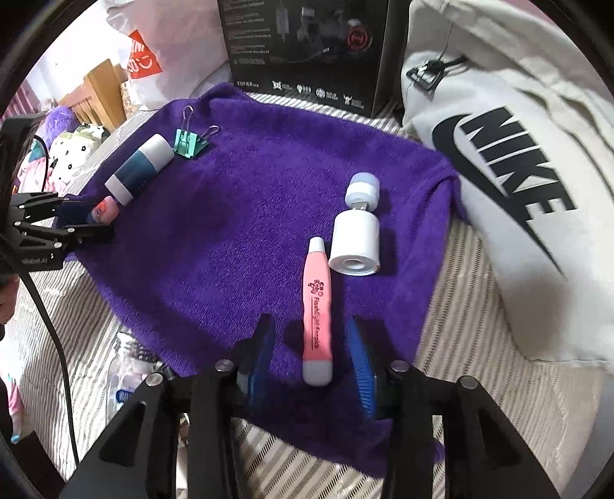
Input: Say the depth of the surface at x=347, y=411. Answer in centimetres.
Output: around 10.3 cm
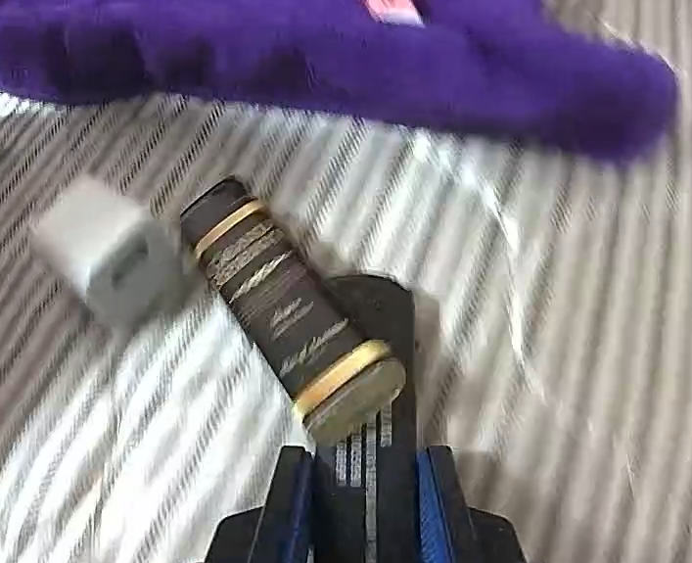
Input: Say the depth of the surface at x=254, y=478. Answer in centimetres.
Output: around 12.7 cm
